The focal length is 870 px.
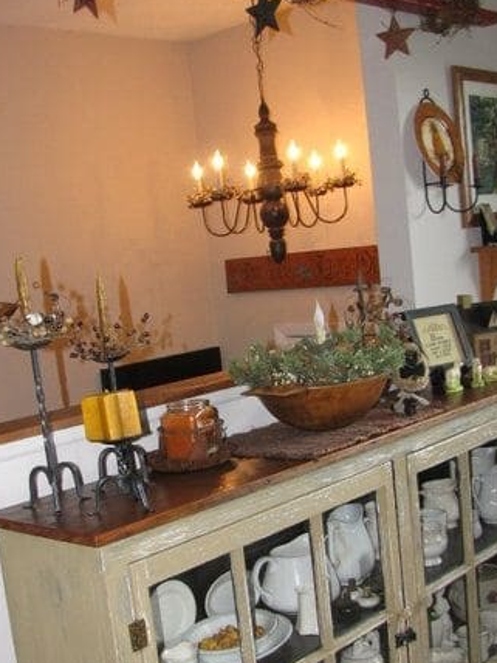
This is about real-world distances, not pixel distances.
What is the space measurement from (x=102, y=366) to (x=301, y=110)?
1668 millimetres

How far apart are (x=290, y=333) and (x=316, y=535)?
9.21 feet

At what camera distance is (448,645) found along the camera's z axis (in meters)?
2.36

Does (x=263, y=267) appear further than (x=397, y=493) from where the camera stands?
Yes

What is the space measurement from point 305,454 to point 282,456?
53 mm

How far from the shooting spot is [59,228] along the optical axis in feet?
14.5

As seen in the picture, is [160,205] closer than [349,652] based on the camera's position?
No

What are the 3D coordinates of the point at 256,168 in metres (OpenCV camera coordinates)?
(0.03, -0.71, 3.90)

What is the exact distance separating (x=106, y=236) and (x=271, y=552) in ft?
10.0

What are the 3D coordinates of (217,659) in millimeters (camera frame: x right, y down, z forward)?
(-63, 671, 1734)

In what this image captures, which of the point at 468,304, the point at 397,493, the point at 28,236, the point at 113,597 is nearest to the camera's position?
the point at 113,597

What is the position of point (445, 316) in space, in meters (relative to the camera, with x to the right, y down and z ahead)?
(0.61, -0.04, 2.75)

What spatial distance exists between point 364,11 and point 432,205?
695 mm

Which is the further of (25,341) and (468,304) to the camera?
(468,304)

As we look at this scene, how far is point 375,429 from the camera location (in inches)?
82.2

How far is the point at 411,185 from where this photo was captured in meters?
3.07

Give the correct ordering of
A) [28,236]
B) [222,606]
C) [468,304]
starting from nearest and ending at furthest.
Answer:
[222,606]
[468,304]
[28,236]

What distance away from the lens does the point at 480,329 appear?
283 cm

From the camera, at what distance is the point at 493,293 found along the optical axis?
3.36 meters

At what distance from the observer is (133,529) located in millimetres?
1512

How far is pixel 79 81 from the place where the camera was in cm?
456

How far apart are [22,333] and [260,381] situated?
620 millimetres

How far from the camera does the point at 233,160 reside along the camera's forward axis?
4.94 m
